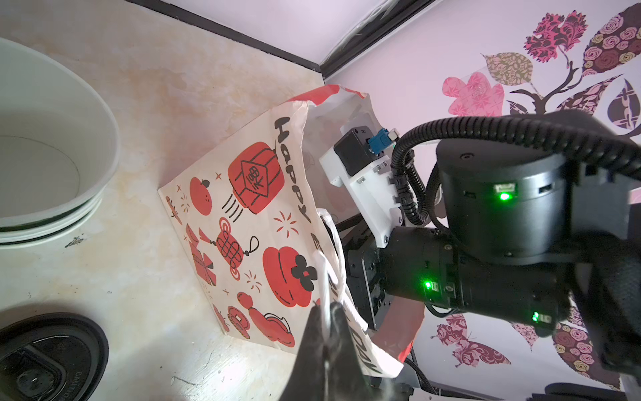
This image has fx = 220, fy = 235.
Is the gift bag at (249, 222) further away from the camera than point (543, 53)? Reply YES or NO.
NO.

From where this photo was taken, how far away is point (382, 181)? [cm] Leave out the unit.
18.3

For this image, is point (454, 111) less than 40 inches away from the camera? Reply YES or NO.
YES.

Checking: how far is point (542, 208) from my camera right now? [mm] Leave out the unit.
102

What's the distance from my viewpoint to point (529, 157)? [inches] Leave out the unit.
3.8

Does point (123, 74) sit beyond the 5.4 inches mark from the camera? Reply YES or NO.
YES.

